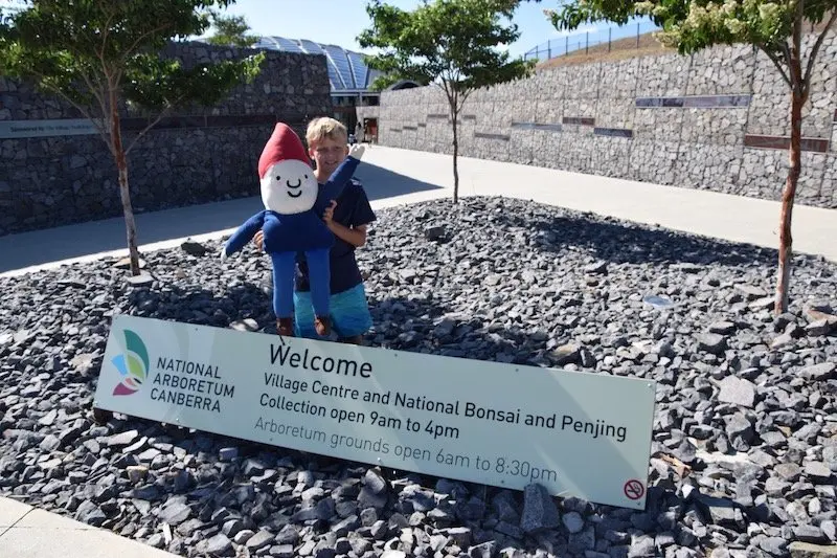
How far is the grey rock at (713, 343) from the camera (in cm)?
439.1
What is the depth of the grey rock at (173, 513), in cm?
290.0
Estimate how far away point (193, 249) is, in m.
8.273
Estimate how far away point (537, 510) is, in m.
2.650
